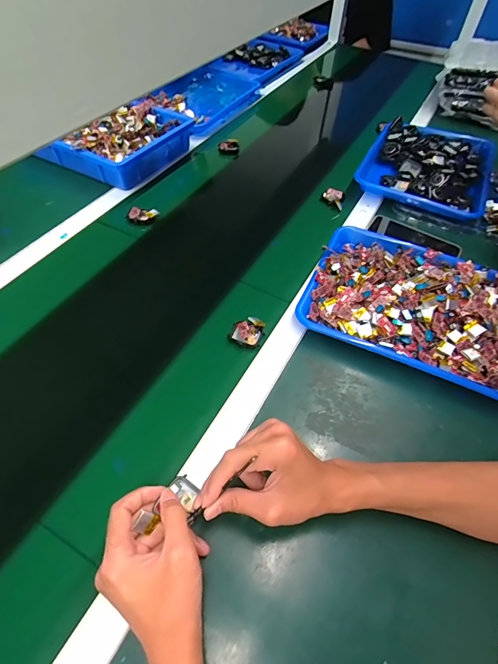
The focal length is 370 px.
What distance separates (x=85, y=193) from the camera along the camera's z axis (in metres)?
0.734

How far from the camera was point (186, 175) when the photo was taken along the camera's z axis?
767mm

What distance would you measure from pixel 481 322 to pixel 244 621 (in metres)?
0.454

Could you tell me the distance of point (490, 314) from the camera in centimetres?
50.4

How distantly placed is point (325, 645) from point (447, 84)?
119.6 cm

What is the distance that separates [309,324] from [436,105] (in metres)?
0.885

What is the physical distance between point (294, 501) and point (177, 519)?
10.4 centimetres

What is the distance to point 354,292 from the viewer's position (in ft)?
1.739

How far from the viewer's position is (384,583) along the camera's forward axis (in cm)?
35.7

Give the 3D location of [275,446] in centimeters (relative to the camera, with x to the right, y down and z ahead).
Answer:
(2.3, 9.8, 31.7)

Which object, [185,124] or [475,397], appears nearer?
[475,397]

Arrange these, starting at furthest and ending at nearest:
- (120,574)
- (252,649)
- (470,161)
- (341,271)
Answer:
(470,161) → (341,271) → (252,649) → (120,574)

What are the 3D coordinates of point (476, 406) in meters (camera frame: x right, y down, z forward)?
(0.285, 0.094, 0.463)

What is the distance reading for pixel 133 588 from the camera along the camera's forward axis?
0.287 meters

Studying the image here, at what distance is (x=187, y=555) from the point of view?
306 millimetres

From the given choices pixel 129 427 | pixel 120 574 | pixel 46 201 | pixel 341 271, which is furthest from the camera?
pixel 46 201

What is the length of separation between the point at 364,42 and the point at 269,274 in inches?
58.29

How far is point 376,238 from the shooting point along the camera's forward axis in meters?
0.621

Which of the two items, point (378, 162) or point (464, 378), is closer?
point (464, 378)

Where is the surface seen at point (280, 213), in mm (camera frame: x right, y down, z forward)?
(113, -425, 1326)

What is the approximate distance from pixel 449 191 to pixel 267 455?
668 mm

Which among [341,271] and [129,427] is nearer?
[129,427]

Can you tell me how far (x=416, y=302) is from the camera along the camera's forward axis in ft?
1.713
